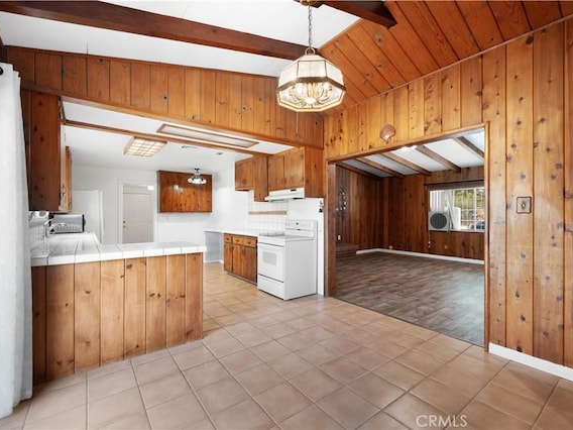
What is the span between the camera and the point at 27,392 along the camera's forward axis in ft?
6.12

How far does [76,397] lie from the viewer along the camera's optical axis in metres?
1.89

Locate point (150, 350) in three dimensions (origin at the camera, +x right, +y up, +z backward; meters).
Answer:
(-1.20, -1.20, -2.51)

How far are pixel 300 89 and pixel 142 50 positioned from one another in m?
1.60

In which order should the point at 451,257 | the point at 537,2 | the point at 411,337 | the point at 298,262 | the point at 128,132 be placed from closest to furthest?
1. the point at 537,2
2. the point at 411,337
3. the point at 128,132
4. the point at 298,262
5. the point at 451,257

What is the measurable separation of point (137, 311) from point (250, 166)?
3515 millimetres

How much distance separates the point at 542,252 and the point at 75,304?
12.1ft

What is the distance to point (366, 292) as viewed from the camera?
178 inches

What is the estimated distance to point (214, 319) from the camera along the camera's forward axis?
333 centimetres

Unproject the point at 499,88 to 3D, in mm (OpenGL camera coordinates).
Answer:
(1860, 1104, -2520)

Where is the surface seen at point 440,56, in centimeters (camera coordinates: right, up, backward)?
(148, 153, -277)

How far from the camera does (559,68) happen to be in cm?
221

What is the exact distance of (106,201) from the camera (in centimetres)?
657

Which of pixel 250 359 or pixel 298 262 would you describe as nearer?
pixel 250 359

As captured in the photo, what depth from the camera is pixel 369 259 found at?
25.7 feet

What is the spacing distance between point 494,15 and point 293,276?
3434 mm

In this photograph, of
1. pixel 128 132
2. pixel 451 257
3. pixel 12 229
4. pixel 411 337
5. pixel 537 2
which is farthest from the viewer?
pixel 451 257

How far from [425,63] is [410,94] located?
347mm

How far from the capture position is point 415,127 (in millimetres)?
3139

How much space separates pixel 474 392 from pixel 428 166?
6725mm

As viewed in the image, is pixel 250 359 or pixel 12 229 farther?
pixel 250 359

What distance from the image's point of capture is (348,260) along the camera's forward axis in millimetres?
7694

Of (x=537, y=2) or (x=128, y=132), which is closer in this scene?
(x=537, y=2)
